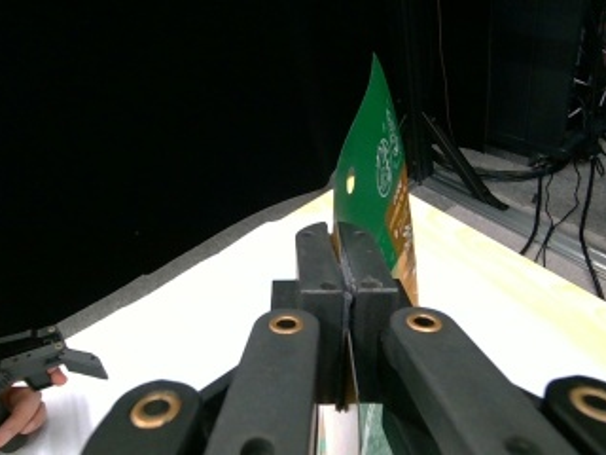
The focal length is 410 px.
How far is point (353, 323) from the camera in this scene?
0.259ft

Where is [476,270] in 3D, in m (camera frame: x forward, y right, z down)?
(0.442, 0.185, 0.046)

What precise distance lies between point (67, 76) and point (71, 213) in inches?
14.77

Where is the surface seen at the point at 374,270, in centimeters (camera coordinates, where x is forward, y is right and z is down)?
(8.5, 1.5, 0.9)

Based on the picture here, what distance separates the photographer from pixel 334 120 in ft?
5.072

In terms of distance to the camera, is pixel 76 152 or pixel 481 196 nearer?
pixel 76 152

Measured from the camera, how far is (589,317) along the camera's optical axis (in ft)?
1.235

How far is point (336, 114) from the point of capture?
1.537 meters

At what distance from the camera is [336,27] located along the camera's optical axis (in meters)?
1.369

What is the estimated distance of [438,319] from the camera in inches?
2.85

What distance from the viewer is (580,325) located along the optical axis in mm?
372

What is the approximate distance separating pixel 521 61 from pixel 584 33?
0.208m

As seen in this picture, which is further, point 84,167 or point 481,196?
point 481,196

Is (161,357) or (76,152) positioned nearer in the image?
(161,357)

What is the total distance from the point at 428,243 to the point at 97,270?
114.0 centimetres

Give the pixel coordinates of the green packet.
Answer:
(377, 179)

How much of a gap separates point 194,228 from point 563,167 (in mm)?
1387

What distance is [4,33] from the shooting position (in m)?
0.895
